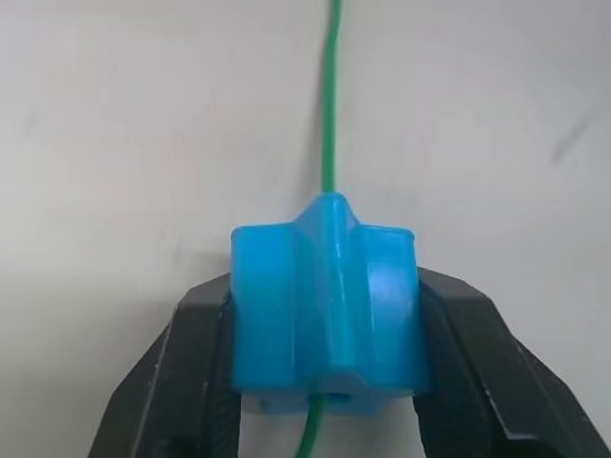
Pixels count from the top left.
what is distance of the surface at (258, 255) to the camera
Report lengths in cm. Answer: 8.4 cm.
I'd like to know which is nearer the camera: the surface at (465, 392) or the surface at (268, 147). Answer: The surface at (465, 392) is closer to the camera.
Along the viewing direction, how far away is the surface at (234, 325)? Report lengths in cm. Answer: I'd say 8.1 cm.
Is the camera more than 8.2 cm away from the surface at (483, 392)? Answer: no
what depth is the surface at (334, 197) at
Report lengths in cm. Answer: Close to 8.2 cm.
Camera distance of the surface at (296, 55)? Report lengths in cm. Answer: I'd say 12.5 cm.
